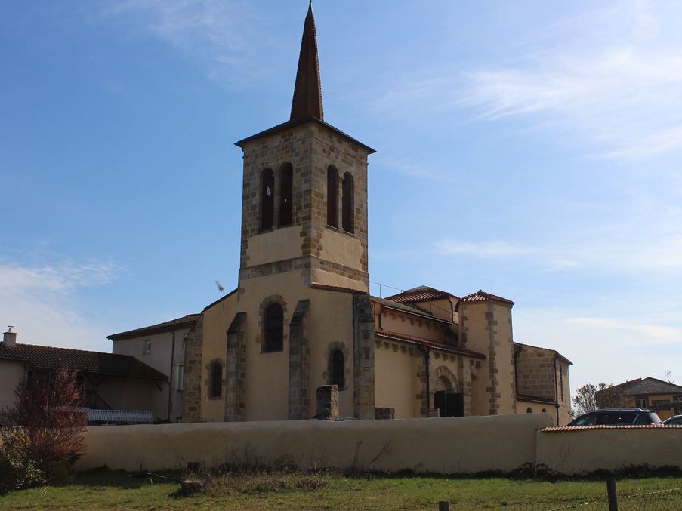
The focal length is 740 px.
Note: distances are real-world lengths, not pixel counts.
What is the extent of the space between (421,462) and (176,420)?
2202 centimetres

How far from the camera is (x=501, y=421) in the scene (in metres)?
16.8

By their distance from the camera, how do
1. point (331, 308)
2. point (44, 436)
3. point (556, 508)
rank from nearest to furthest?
point (556, 508), point (44, 436), point (331, 308)

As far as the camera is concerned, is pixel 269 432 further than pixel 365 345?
No

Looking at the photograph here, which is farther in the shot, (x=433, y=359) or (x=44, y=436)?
(x=433, y=359)

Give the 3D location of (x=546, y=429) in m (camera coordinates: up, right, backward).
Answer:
(-3.81, 4.49, -16.07)

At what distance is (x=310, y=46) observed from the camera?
31685 mm

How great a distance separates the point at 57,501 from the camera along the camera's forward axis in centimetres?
1720

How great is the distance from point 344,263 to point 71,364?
15.5 meters

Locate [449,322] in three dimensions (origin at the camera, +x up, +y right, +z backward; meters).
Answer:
(-2.81, 4.52, -30.84)

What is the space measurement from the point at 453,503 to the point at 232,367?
50.5 feet

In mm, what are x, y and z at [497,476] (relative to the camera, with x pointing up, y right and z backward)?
(-4900, 3462, -16305)

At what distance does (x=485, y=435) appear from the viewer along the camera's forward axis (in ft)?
55.9

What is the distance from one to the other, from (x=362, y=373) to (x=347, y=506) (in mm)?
10589

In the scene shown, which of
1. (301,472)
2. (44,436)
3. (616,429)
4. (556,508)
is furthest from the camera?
(44,436)

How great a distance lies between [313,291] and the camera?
26.5m

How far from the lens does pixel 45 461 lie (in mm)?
20839

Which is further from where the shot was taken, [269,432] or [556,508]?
[269,432]

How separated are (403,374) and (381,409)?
301cm

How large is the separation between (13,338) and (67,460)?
15.2 m

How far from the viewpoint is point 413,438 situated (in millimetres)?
17916

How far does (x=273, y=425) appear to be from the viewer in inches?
782

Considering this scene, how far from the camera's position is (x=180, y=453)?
830 inches
